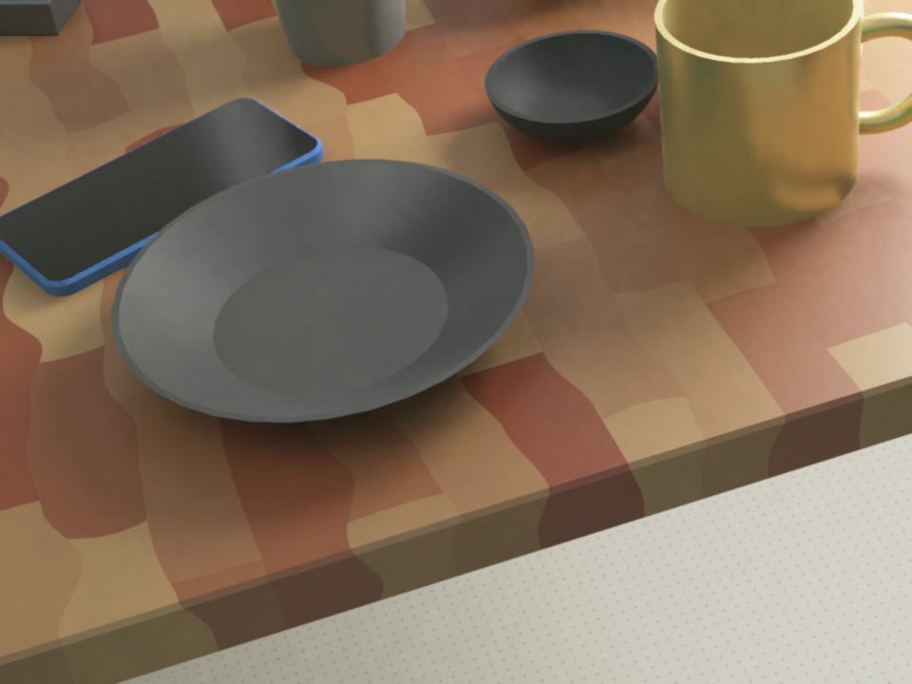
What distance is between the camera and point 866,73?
33.09 inches

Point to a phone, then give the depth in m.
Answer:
(146, 194), 0.821 m

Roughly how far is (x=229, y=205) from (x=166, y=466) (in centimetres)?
14.5

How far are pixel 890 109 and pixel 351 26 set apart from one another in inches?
10.73

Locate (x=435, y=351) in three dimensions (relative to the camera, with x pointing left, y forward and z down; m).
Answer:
(0.008, 0.710, 0.004)

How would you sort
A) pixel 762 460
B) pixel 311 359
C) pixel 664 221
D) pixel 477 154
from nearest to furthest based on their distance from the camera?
pixel 762 460 → pixel 311 359 → pixel 664 221 → pixel 477 154

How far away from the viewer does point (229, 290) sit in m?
0.762

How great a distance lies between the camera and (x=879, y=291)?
71.6 centimetres

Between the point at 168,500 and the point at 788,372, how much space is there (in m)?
0.239

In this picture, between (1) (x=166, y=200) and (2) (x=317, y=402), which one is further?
(1) (x=166, y=200)

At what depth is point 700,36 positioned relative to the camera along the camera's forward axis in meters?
0.785

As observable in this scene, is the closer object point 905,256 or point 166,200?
point 905,256

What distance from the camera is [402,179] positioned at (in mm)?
783

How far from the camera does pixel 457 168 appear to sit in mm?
821

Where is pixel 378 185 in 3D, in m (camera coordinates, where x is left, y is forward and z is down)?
(0.034, 0.785, -0.068)

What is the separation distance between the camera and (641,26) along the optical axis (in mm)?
900

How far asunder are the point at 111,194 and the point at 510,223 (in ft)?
0.654

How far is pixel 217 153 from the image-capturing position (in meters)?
0.841
